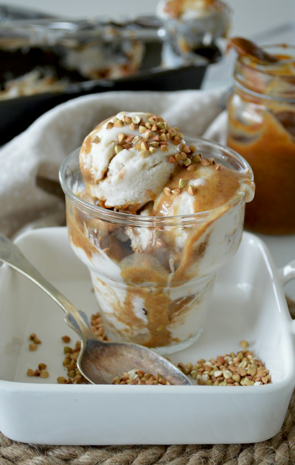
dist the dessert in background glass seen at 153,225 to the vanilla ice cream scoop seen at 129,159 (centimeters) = 3.5
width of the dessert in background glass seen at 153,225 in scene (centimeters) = 8.0
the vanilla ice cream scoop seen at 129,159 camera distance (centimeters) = 33.4
